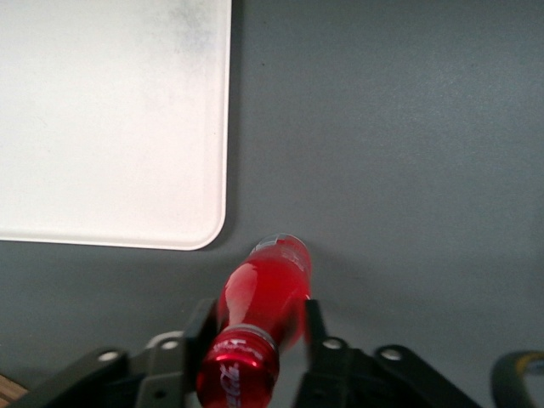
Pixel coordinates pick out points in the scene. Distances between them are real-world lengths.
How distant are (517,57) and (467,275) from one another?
0.19m

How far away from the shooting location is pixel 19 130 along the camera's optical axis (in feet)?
0.99

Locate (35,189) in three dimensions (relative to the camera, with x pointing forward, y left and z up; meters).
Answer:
(0.305, 0.226, 0.014)

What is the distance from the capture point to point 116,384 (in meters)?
0.10

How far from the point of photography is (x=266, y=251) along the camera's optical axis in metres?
0.22

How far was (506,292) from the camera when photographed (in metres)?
0.28

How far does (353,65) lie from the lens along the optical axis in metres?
0.28

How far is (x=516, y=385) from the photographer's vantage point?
0.918ft

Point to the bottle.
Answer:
(259, 319)

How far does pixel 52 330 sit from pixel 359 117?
0.35 meters

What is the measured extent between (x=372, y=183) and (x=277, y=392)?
0.21 meters

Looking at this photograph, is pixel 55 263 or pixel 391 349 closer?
pixel 391 349

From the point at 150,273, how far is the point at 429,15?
0.33m

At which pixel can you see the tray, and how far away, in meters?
(111, 127), 0.297 meters

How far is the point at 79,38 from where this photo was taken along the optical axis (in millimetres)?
294

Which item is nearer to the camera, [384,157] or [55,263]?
[384,157]

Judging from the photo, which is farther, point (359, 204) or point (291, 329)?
point (359, 204)

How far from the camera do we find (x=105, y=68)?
0.29m

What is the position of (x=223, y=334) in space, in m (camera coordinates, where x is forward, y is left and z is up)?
(0.124, 0.020, -0.049)
